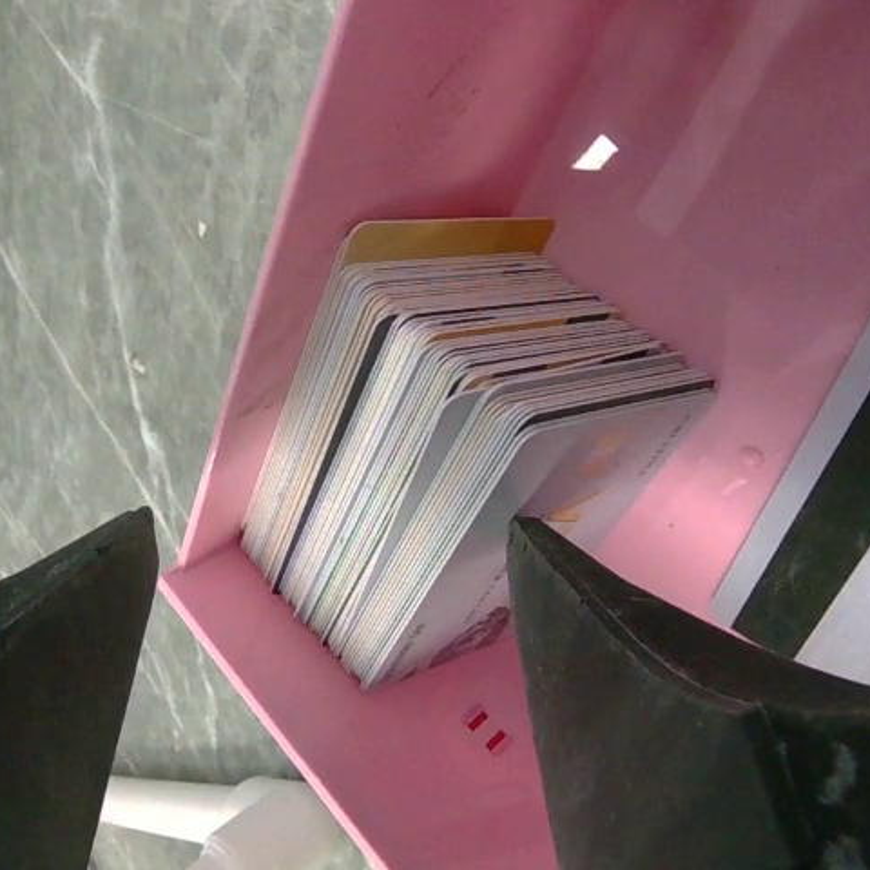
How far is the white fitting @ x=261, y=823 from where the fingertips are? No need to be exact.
7 in
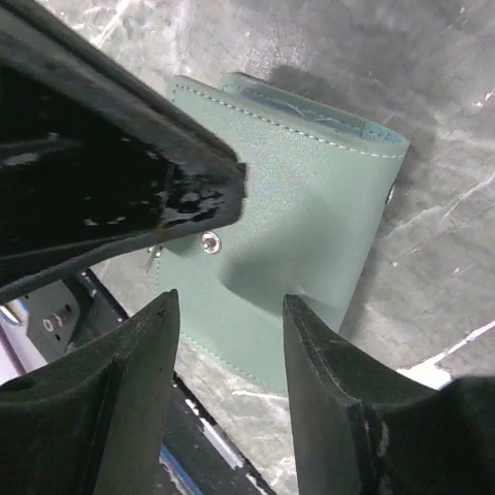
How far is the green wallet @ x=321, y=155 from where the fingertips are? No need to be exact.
2 in
